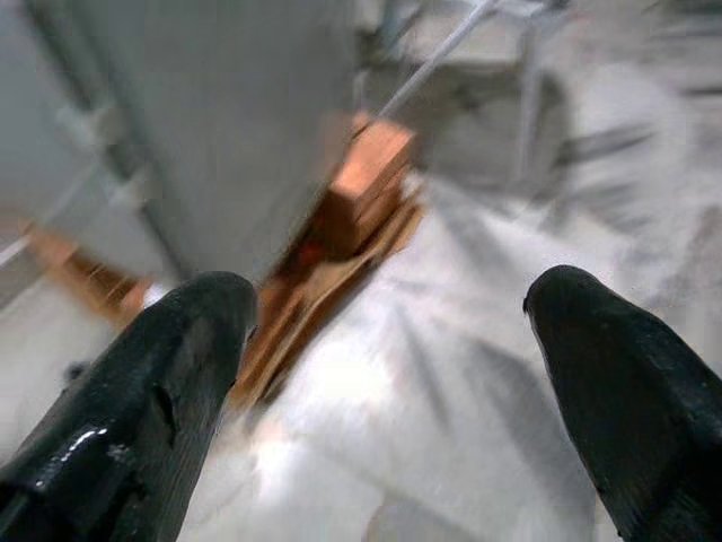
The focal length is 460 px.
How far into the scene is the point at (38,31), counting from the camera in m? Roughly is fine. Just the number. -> 0.30
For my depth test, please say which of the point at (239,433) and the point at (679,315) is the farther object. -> point at (679,315)
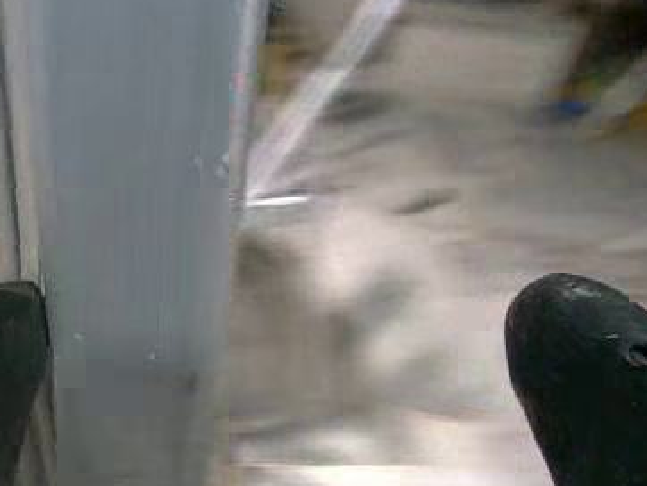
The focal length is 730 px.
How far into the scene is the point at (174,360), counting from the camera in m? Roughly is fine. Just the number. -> 0.10
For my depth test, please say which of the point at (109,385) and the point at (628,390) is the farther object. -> point at (109,385)
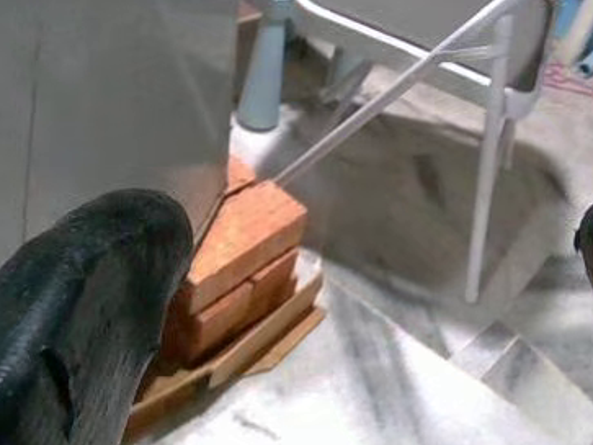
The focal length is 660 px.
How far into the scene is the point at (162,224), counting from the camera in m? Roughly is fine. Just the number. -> 0.09
